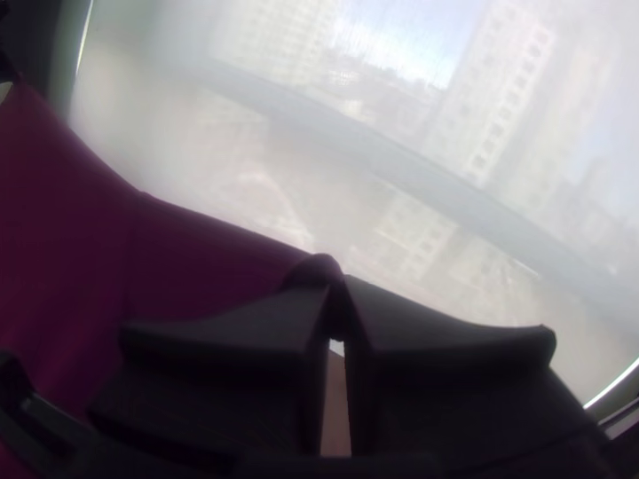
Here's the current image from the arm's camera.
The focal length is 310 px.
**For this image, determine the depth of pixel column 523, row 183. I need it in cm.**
37.9

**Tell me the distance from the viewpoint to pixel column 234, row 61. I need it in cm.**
49.1

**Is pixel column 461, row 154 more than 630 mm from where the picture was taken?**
nope

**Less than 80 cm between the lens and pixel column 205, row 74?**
yep

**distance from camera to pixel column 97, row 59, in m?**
0.647

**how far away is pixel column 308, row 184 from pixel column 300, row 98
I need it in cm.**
15.1

